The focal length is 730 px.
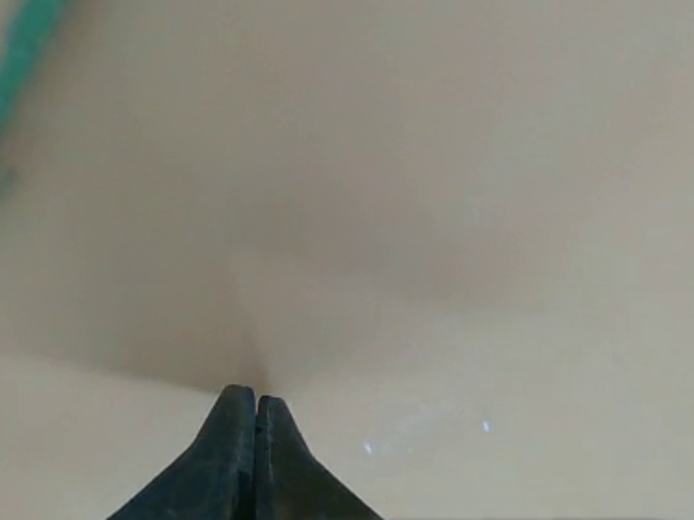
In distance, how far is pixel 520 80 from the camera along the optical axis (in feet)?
0.48

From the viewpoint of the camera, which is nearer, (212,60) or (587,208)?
(212,60)

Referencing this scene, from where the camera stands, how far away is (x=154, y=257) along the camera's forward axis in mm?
141

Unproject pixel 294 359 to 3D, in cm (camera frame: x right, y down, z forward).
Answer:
(-1.1, 2.1, 15.4)

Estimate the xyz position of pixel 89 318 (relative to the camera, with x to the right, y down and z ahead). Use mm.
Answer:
(-52, 12, 142)

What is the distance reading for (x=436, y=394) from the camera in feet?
0.54

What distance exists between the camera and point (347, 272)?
0.495 feet

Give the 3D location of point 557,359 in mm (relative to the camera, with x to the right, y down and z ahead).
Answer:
(46, 22, 167)

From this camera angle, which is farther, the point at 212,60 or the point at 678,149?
the point at 678,149

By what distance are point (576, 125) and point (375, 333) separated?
5.7 cm

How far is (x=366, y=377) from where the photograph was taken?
0.520ft

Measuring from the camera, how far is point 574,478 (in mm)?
178

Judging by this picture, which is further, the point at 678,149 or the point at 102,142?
the point at 678,149

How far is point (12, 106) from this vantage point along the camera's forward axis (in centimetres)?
12.8

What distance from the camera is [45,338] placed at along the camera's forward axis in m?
0.14

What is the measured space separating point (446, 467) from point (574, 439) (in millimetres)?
31

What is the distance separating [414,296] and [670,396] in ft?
0.22

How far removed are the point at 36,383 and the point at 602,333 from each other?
123 mm

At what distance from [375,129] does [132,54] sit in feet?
0.16

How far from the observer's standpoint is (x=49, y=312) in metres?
0.14

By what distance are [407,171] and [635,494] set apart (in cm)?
10.1
